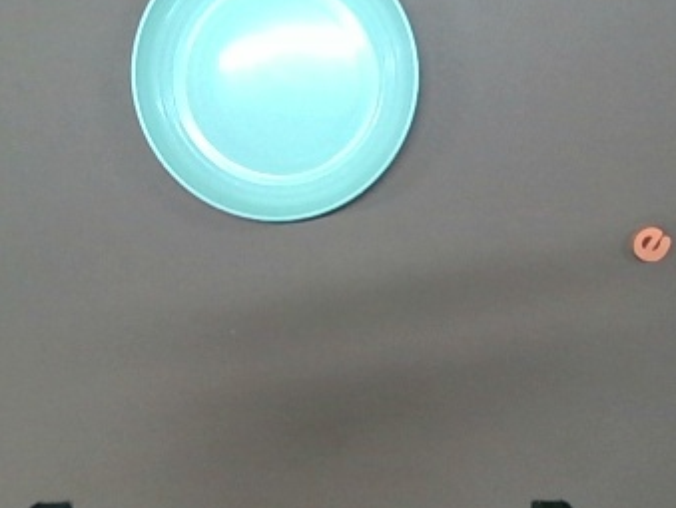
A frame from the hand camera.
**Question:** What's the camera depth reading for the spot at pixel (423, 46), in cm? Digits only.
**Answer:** 54.0

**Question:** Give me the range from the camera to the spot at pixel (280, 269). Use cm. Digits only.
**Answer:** 57.0

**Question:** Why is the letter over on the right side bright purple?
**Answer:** The letter isn't purple; it's orange.

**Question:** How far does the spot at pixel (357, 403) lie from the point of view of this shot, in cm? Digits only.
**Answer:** 58.6

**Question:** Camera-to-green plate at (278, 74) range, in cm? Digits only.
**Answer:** 53.9

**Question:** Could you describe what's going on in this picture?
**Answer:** A plain gray surface is seen from above, with a shiny turquoise plate partly cut off by the top edge. A small orange letter "e" lies near the right edge, and two dark tips, probably the gripper's, just show at the bottom. Soft shadows stretch across the otherwise bare surface.

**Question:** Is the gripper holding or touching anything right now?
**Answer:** No, the gripper doesn't appear to be holding or touching anything.

